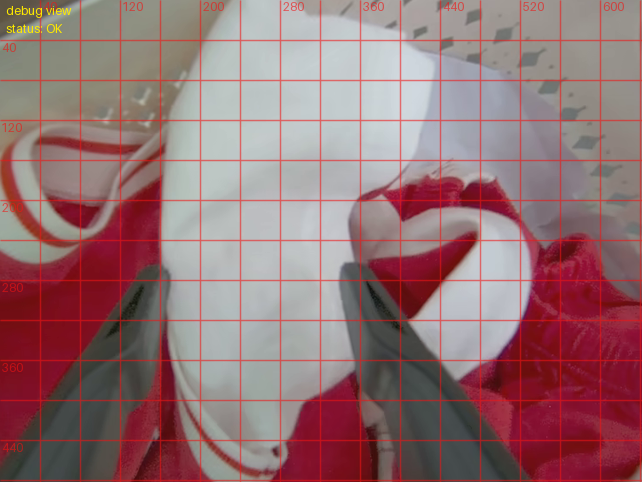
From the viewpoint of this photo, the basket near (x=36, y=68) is 10cm away.
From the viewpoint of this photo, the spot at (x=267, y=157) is 12cm away.
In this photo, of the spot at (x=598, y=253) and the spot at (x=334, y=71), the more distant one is the spot at (x=598, y=253).
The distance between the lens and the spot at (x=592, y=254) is 17cm.
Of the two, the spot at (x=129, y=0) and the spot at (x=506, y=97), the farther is the spot at (x=506, y=97).
